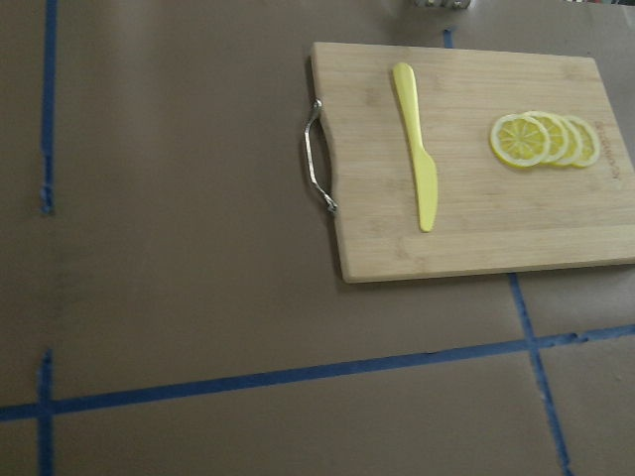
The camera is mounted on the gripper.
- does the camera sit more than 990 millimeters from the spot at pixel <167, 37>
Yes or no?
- no
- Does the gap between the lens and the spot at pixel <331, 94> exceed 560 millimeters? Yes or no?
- no
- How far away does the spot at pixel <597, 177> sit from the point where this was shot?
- 472 millimeters
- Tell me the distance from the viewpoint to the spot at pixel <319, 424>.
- 362 millimeters
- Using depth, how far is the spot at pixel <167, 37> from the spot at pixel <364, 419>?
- 394 millimeters
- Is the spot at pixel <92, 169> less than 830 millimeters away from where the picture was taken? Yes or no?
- yes
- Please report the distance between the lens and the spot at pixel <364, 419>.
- 370 millimeters
